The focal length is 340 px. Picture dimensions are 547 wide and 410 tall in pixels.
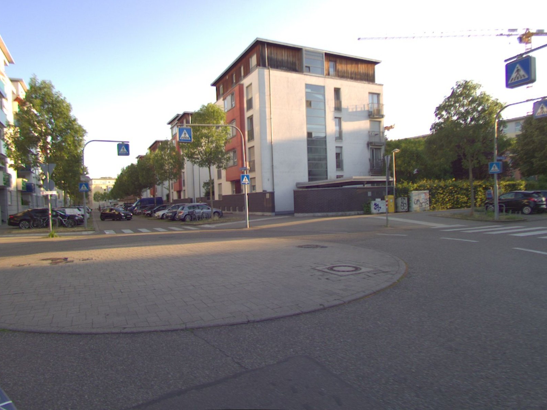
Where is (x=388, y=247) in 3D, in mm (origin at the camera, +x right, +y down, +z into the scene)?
(3351, 1209, 10293)

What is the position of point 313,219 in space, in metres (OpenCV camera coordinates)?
(2.58, 0.94, 22.51)

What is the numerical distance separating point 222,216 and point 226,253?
69.4 ft

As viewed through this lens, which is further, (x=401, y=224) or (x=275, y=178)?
(x=275, y=178)

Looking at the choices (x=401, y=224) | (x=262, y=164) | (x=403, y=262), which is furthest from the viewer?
(x=262, y=164)

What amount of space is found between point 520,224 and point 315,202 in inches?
455

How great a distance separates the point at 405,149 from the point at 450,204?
667 cm

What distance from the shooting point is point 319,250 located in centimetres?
957

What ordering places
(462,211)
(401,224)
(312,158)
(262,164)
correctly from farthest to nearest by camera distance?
(312,158), (262,164), (462,211), (401,224)

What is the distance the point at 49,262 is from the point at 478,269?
10.0 m

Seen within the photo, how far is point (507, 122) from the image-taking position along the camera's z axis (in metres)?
21.3

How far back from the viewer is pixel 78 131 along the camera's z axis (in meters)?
20.0

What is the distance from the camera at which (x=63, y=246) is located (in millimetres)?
12868

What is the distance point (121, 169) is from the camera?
2703 inches

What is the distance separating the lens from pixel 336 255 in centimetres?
867

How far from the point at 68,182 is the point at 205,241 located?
88.5 feet

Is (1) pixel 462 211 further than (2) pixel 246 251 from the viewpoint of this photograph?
Yes

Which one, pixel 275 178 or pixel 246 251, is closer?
pixel 246 251

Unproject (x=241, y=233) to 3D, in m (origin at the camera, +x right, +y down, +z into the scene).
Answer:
(-1.63, 1.40, 17.26)

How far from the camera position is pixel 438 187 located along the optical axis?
90.6 feet

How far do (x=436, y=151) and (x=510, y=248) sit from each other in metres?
13.4

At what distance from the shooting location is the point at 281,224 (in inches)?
841

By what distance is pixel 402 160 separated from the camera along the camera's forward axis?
31.7 m
